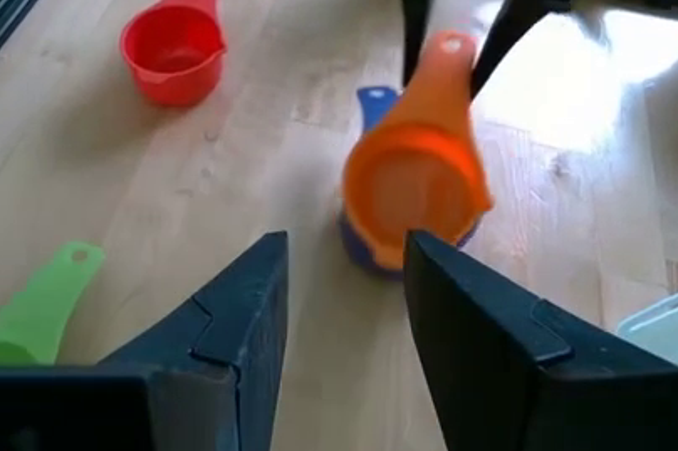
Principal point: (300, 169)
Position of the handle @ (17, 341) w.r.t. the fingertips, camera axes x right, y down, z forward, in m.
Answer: (-0.163, 0.074, 0.183)
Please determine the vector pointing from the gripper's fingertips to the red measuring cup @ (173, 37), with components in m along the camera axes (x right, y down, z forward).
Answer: (-0.110, -0.123, 0.320)
